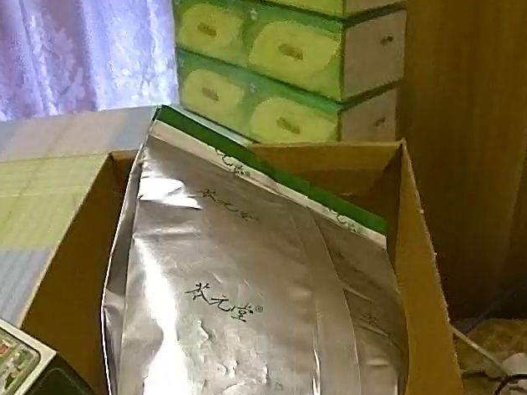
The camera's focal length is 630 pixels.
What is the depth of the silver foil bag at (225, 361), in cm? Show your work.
Physical span ≈ 5.8 cm
Endpoints: (106, 361), (404, 363)
Span in pixels = sqrt((404 - 106)^2 + (363 - 361)^2) = 298 px
Depth = focal length * physical span / span in pixels = 630 * 5.8 / 298 = 12.3 cm
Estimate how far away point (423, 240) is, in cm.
34.7
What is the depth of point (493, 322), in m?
0.887
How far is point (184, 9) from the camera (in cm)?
65.7
